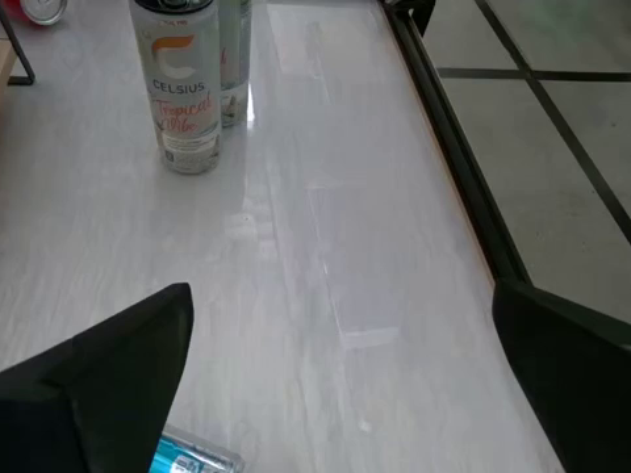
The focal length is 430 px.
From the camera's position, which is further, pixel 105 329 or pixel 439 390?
pixel 439 390

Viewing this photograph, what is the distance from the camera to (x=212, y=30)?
0.928ft

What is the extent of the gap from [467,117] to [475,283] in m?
1.654

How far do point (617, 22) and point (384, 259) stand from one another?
3.081 metres

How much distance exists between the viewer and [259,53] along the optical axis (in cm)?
50.2

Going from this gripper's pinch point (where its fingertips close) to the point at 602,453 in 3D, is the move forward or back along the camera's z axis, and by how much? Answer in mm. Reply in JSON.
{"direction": "back", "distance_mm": 32}

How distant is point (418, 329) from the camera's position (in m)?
0.342

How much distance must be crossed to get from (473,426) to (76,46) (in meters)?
0.537

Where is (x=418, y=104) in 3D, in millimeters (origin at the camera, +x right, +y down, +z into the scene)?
(119, -152, 494)

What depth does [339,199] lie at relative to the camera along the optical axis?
0.398 m

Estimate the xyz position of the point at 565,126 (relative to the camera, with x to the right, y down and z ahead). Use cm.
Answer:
(112.4, -49.3, 193.7)

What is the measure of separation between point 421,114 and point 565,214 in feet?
4.636

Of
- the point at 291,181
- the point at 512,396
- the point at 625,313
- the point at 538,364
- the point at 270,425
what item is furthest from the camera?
the point at 625,313

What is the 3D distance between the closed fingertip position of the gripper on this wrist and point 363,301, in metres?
0.241

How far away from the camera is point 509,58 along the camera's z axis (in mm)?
2178

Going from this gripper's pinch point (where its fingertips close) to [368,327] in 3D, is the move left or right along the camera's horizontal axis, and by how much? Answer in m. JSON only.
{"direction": "right", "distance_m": 0.035}

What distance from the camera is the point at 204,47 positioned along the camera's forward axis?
0.287 meters

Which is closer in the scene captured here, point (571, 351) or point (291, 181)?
point (571, 351)

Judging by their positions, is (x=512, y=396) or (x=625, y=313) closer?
(x=512, y=396)

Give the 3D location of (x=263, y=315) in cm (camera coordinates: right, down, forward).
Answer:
(-4.0, 6.1, 32.7)

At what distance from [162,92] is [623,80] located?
2.661m

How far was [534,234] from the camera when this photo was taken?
154.6cm

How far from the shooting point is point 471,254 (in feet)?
1.282

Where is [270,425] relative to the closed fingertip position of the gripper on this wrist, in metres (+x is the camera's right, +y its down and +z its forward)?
(-0.038, 0.109, 0.177)

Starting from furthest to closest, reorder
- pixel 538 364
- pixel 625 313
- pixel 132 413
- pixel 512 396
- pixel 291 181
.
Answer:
pixel 625 313 → pixel 291 181 → pixel 512 396 → pixel 538 364 → pixel 132 413

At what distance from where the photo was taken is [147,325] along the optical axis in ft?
0.258

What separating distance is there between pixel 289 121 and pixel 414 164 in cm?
13.6
